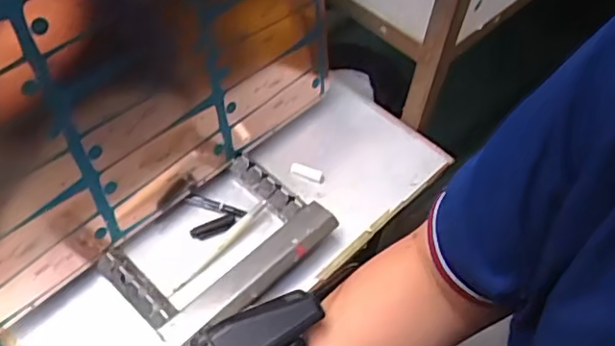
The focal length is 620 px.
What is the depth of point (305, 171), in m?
0.678
